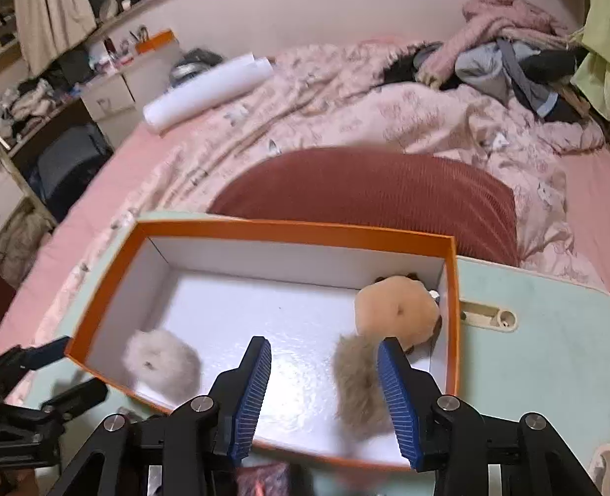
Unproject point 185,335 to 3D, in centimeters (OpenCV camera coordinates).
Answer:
(-9.8, 6.9, 22.6)

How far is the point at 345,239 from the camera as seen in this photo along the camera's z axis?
0.190m

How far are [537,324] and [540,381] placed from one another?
0.046m

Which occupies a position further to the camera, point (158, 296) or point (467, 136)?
point (467, 136)

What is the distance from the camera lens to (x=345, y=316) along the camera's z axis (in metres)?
0.211

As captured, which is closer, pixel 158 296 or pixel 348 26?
pixel 158 296

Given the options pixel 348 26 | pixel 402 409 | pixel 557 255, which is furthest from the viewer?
pixel 348 26

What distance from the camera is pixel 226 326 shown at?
22.5 centimetres

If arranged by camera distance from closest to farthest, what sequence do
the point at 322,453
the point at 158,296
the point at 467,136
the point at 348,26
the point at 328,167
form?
the point at 322,453 → the point at 158,296 → the point at 328,167 → the point at 467,136 → the point at 348,26

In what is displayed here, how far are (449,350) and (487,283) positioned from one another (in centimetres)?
10.1

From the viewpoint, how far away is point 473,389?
0.529 ft

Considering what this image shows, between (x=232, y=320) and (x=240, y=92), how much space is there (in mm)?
1022

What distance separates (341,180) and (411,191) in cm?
6.7

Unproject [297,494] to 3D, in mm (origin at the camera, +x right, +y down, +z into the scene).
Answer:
(-7, 141, 133)

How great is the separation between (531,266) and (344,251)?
335mm

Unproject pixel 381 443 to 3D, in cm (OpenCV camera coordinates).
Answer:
(4.6, 11.9, 15.4)

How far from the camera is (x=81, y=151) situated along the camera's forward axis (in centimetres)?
131.9

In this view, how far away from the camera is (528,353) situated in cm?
16.5

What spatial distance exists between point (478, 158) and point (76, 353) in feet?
1.870

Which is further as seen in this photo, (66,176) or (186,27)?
(66,176)

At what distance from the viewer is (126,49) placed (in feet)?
3.849

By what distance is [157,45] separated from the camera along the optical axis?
1.092 meters

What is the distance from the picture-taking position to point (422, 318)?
0.171 metres
